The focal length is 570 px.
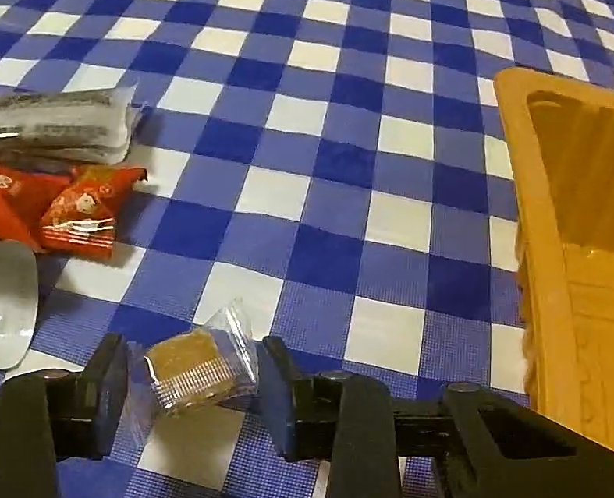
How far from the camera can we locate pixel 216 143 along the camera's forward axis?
26.1 centimetres

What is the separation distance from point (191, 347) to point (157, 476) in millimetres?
52

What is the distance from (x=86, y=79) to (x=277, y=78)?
10.2cm

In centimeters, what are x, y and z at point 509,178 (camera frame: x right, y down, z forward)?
(9.8, -3.2, 26.9)

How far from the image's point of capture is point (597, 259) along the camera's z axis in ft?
0.79

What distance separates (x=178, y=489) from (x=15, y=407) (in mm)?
101

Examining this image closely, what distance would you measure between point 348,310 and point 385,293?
17mm

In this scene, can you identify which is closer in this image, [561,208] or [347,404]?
[347,404]

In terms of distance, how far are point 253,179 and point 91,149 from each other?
0.07 m

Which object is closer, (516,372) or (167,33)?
(516,372)

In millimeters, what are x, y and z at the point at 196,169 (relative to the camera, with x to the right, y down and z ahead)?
(-48, -34, 249)

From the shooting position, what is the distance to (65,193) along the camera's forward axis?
0.21 metres

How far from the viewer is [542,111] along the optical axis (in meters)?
0.21

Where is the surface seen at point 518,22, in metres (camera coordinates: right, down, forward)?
(0.153, -0.151, 0.367)

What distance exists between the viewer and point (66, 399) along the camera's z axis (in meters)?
0.09

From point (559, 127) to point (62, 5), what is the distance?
30.3 centimetres

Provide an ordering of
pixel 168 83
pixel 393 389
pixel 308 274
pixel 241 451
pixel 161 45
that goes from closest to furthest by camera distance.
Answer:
1. pixel 241 451
2. pixel 393 389
3. pixel 308 274
4. pixel 168 83
5. pixel 161 45

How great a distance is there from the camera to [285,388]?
0.346 ft

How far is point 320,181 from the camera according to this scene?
25.2cm

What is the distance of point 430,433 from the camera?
3.56 inches

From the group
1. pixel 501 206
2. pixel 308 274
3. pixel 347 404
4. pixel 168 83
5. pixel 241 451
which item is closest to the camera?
pixel 347 404

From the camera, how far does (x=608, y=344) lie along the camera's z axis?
215 mm

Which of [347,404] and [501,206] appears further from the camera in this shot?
[501,206]
